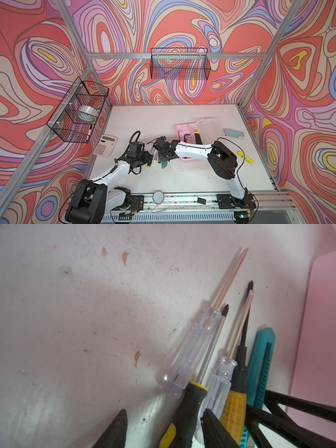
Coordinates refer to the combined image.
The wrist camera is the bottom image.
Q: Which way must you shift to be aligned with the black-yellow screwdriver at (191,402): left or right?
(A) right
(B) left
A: A
